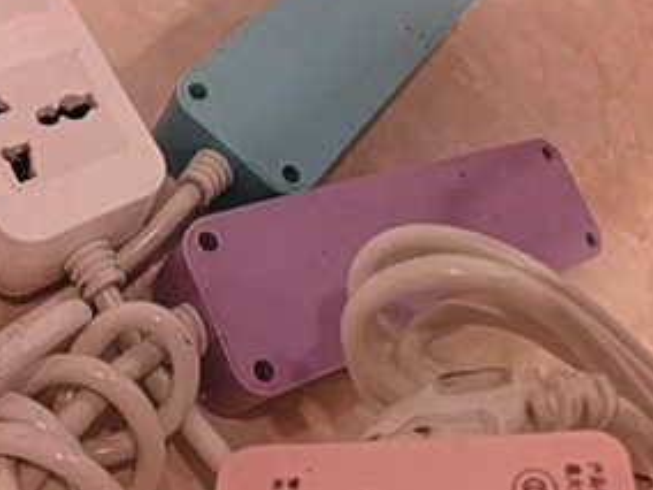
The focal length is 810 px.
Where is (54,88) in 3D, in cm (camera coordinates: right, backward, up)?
(-7.2, -20.3, 4.1)

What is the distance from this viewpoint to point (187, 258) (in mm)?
203

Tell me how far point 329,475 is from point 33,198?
113 millimetres

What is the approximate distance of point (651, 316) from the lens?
33.6 centimetres

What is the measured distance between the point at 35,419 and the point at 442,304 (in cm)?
9.1

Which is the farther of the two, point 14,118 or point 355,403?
point 355,403

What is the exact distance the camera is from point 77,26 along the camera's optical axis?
0.710ft

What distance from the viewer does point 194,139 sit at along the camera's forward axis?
0.230m

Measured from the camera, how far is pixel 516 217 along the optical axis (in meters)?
0.270

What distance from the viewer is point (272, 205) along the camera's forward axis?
0.222 m

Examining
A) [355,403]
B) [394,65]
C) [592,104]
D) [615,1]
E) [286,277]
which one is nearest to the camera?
[286,277]

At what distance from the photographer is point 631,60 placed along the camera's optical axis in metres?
0.419

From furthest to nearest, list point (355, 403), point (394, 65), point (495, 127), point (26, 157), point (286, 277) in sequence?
point (495, 127) > point (394, 65) > point (355, 403) > point (286, 277) > point (26, 157)

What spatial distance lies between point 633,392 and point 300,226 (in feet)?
0.340

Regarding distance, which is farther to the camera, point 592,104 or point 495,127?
point 592,104

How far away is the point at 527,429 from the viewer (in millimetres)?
136

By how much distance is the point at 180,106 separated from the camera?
225 mm

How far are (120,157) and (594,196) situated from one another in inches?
8.89

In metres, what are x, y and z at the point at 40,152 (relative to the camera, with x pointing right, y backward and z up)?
(-0.071, -0.193, 0.023)

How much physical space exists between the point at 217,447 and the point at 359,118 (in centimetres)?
11.1

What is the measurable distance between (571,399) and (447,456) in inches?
1.63

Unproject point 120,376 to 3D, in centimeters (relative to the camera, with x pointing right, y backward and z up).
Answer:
(-4.7, -18.0, -2.9)
